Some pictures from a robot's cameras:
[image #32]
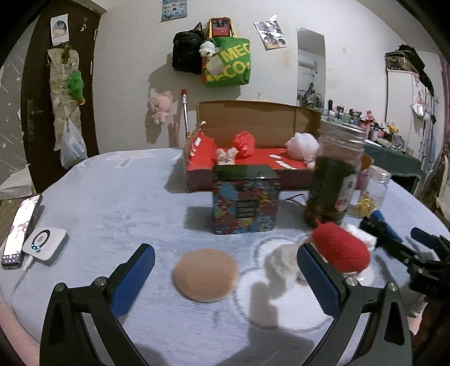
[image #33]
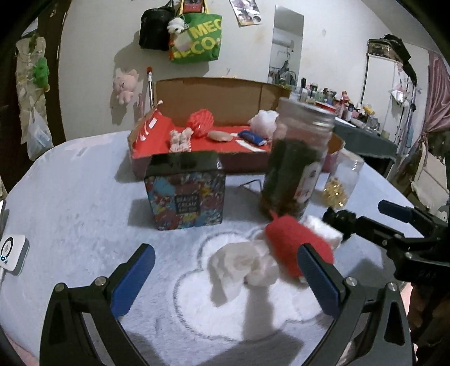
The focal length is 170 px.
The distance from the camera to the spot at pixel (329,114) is 11.3 cm.
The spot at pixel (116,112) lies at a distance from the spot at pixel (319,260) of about 144.9 cm.
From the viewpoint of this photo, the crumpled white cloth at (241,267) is 12.3 cm away.
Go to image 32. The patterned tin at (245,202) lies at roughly 16.8 cm from the camera.
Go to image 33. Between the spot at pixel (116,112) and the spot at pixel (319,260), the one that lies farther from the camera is the spot at pixel (116,112).
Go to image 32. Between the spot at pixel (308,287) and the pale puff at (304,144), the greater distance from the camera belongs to the pale puff at (304,144).
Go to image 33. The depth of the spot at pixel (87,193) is 19.2 cm.
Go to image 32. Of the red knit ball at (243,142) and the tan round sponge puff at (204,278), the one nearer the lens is the tan round sponge puff.
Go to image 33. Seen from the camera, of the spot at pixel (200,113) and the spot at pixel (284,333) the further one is the spot at pixel (200,113).
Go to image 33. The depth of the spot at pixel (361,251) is 15.0 cm.
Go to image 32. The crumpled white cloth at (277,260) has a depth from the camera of 13.7 cm.
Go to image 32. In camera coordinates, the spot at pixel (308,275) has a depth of 8.8 cm.
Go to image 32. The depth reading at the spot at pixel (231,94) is 114.8 cm.
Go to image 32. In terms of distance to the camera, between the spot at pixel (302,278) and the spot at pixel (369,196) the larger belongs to the spot at pixel (369,196).
